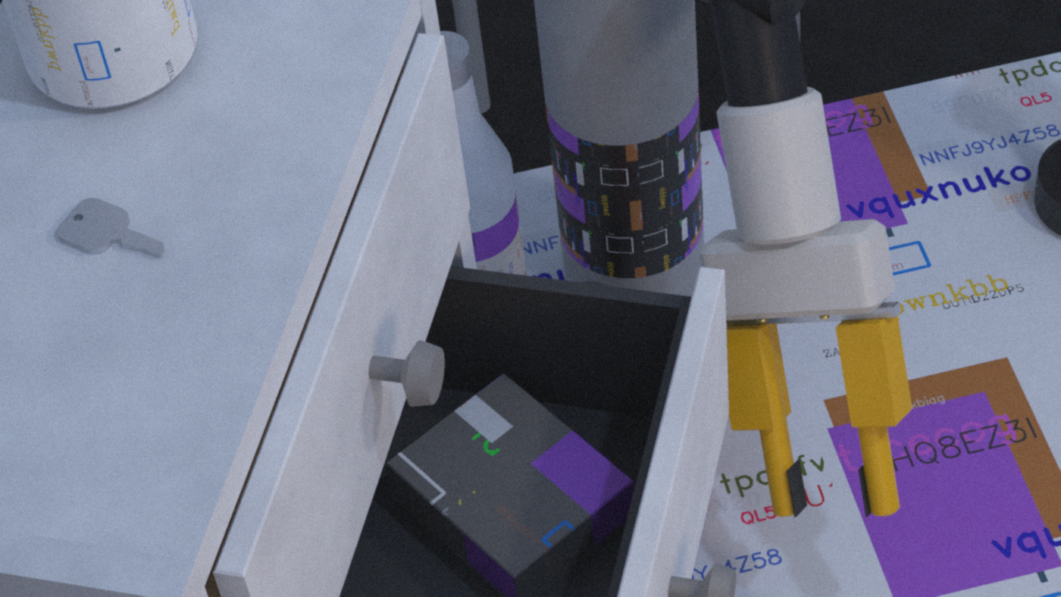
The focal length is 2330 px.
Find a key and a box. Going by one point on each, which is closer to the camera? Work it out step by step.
Key: at (103, 229), depth ≈ 92.6 cm
Box: at (511, 490), depth ≈ 111.9 cm
Depths: 92.6 < 111.9
Answer: key
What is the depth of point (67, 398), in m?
0.876
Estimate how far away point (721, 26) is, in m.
1.139
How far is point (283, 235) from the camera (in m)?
0.920
